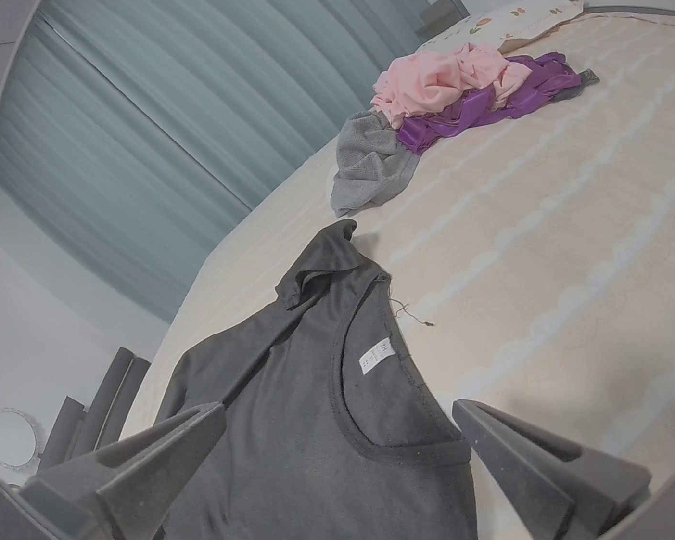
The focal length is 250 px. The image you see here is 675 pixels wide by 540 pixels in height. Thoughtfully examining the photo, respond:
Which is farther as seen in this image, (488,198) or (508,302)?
(488,198)

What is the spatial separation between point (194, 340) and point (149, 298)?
2.029 m

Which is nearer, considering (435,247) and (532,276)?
(532,276)

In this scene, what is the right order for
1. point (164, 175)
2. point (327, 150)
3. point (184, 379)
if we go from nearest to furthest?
point (184, 379)
point (327, 150)
point (164, 175)

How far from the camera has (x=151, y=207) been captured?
1532 mm

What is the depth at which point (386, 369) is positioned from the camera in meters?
0.181

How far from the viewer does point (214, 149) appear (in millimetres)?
1379

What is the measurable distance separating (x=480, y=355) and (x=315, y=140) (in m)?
1.544

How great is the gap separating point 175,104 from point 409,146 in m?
1.572

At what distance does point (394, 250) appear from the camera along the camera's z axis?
0.897 ft

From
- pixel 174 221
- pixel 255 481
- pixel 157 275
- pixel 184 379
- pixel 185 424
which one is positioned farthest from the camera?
pixel 157 275

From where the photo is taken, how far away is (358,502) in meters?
0.117

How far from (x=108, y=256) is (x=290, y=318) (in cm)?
242.3

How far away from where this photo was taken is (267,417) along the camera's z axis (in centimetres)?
22.4

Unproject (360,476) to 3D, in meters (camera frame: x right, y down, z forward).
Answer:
(0.015, 0.132, 0.130)

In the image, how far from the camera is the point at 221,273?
2.708ft

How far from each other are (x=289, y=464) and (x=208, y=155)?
1.701 meters

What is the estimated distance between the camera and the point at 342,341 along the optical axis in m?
0.229

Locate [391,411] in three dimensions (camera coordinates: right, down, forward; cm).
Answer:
(3.8, 9.7, 15.4)

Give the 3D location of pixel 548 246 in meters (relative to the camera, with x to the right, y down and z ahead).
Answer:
(0.158, -0.020, 0.153)

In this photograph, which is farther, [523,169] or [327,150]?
[327,150]

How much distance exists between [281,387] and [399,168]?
0.339 metres

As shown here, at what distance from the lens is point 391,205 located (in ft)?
1.112
